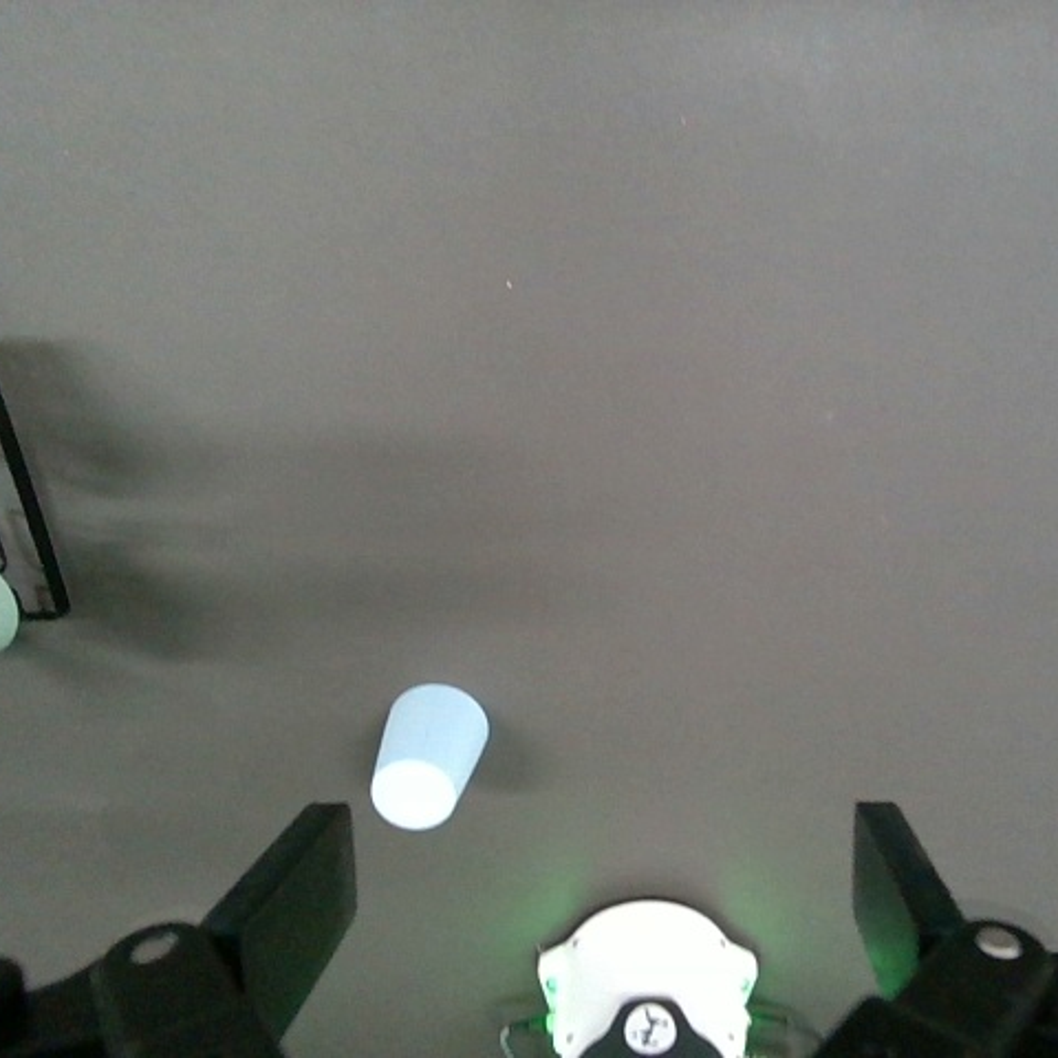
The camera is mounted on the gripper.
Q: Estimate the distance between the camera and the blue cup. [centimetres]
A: approx. 57.0 centimeters
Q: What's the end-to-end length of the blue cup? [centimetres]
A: approx. 10.7 centimeters
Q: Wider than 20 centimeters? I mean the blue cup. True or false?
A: false
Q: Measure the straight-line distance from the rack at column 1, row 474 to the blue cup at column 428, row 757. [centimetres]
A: approx. 34.7 centimeters
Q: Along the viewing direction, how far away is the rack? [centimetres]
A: approx. 57.1 centimeters
